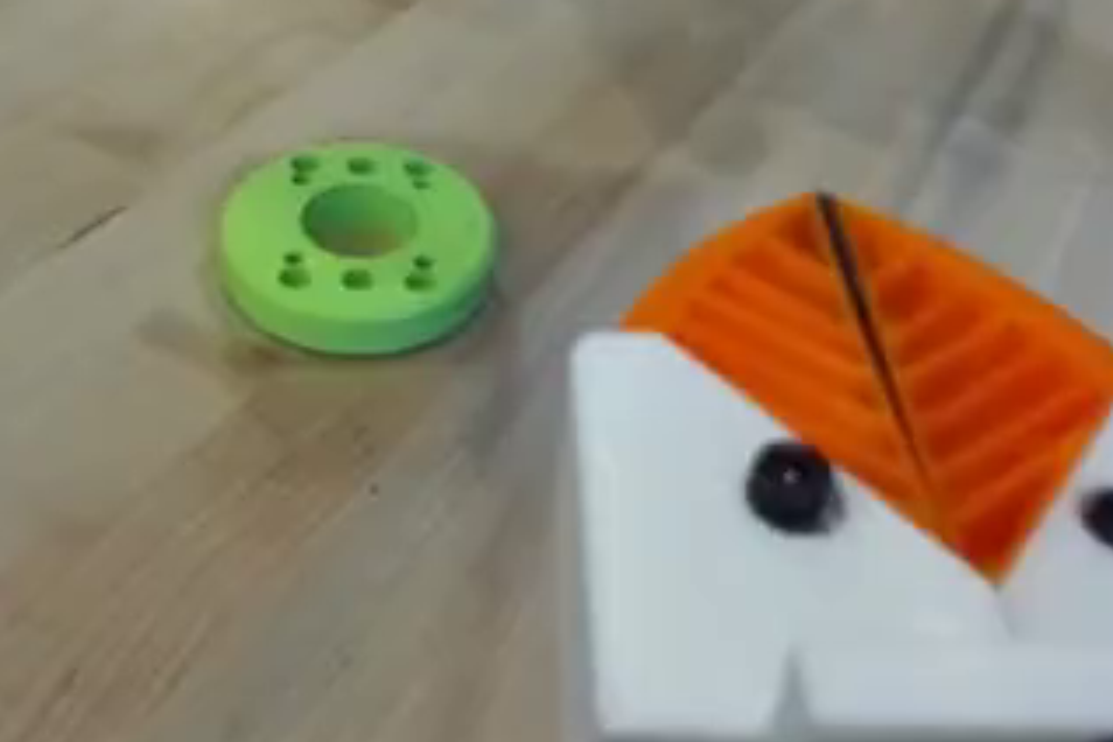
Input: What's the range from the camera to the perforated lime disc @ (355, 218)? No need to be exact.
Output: Around 43cm.
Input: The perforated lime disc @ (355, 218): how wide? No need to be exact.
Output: It's about 9cm across.
